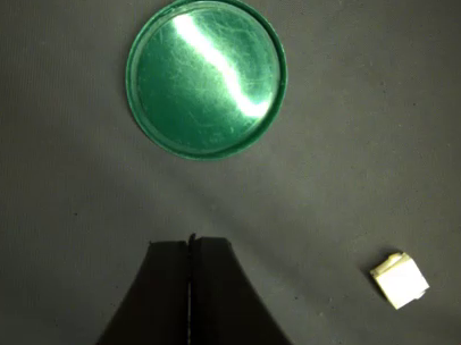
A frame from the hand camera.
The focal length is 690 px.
Question: A vertical partition drawn in the image halfway between the small ribbed white block @ (399, 278) and the lid splits the picture in two. Which part holds the lid: left or right?
A) left
B) right
Answer: A

Question: If the arm adds an item to the left end of the row formed by the lid and the small ribbed white block @ (399, 278), which one does it go next to, the small ribbed white block @ (399, 278) or the lid?
A) the small ribbed white block
B) the lid
Answer: B

